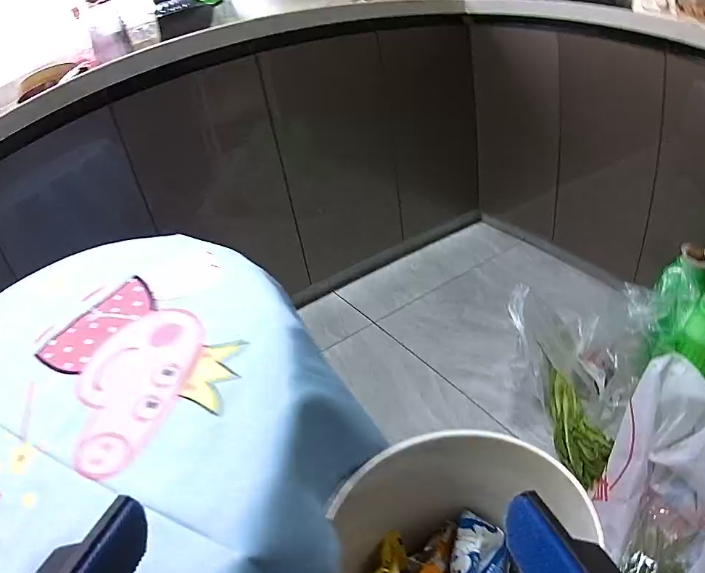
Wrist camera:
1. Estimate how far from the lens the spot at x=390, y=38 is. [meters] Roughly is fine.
From where the picture was taken, the spot at x=390, y=38 is about 1.07 m away.
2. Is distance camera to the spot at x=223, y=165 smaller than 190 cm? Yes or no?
yes
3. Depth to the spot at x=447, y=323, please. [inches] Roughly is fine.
Seen from the camera, the spot at x=447, y=323 lies at a depth of 45 in.
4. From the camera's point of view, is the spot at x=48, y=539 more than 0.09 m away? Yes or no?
yes
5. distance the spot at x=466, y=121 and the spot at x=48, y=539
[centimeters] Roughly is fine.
Going straight from the spot at x=466, y=121 to the spot at x=48, y=539 covers 144 cm.
